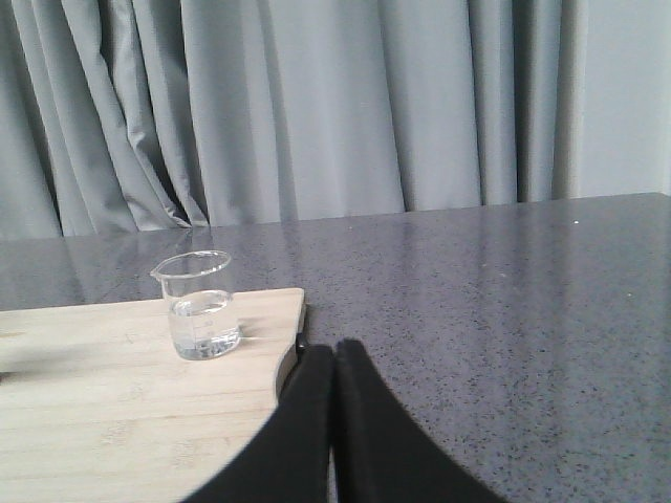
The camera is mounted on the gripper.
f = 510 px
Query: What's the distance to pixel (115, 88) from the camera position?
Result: 71.1cm
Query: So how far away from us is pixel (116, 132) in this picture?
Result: 72.5cm
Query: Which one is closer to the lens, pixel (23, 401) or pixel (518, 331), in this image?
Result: pixel (23, 401)
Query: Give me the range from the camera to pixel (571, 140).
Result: 72.1cm
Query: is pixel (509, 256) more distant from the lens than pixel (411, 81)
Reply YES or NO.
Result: NO
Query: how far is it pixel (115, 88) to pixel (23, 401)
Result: 51.8cm
